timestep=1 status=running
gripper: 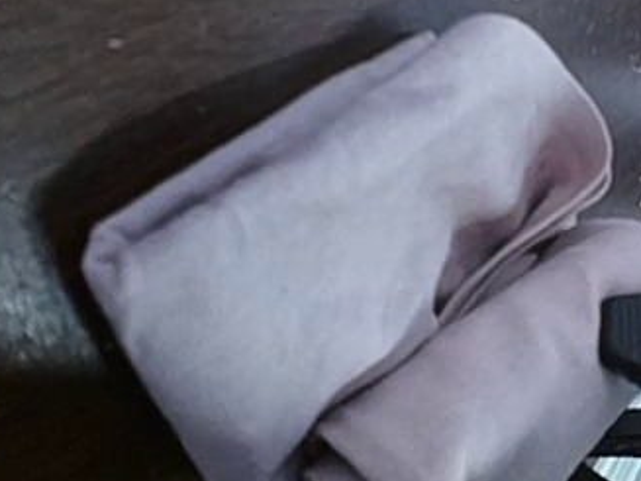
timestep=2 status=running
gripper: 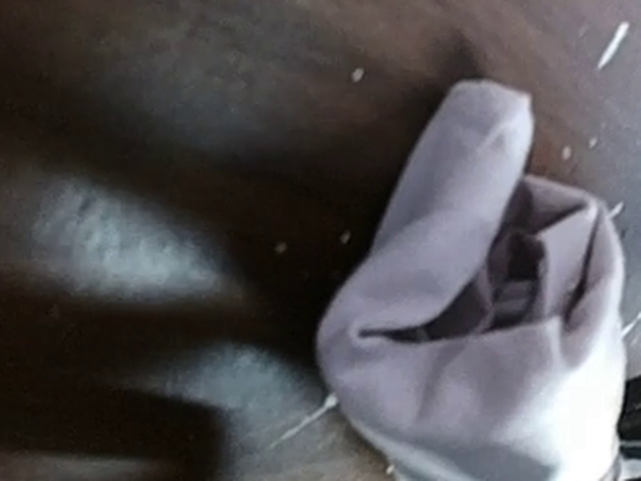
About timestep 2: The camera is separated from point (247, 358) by 9.8 cm.
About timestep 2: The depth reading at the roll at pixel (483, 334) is 9.0 cm.
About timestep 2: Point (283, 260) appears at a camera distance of 9.4 cm.
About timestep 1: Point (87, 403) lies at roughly 7.2 cm from the camera.
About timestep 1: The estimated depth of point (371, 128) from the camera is 8.4 cm.
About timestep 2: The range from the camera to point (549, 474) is 9.2 cm.
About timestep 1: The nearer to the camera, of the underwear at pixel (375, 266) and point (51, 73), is point (51, 73).
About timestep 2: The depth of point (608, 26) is 11.7 cm.
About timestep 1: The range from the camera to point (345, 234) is 8.3 cm.
